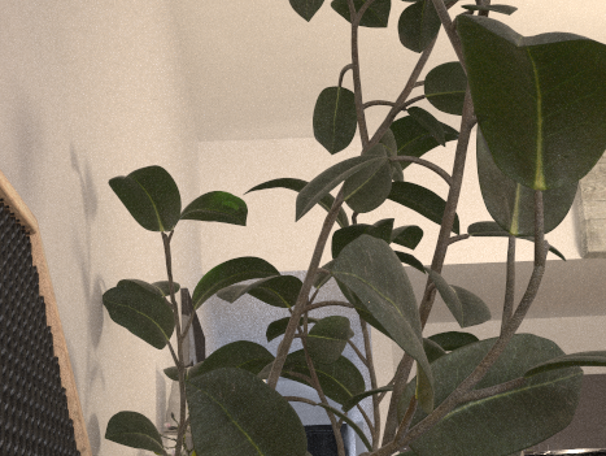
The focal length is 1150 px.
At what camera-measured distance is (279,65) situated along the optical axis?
19.4 feet

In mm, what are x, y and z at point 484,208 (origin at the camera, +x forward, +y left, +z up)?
(6875, -1087, 115)

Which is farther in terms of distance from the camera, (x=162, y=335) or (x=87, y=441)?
(x=162, y=335)

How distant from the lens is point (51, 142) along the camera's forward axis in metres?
2.06

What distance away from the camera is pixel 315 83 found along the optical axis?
20.2ft

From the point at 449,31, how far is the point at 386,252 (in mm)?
645

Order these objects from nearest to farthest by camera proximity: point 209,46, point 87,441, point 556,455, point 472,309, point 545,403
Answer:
point 545,403 < point 472,309 < point 87,441 < point 209,46 < point 556,455

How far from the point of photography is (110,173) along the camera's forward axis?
2853mm

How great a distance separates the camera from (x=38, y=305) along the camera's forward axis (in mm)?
1419

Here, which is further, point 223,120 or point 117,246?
point 223,120

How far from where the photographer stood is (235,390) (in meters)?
1.13

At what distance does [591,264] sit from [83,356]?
5156mm

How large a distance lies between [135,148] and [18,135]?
166 cm

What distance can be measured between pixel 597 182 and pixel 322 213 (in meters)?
1.63

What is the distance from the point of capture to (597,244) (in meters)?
6.64

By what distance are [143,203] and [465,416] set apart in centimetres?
148

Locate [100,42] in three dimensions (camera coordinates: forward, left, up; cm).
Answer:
(278, 48, 44)

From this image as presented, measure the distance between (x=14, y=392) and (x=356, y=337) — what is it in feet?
26.1

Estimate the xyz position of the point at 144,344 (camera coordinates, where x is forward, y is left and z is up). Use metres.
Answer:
(3.43, 0.47, -0.35)

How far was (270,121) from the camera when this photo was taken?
6676mm

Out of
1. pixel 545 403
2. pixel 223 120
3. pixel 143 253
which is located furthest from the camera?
pixel 223 120

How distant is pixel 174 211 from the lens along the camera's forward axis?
2.51 meters

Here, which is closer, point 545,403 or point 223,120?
point 545,403
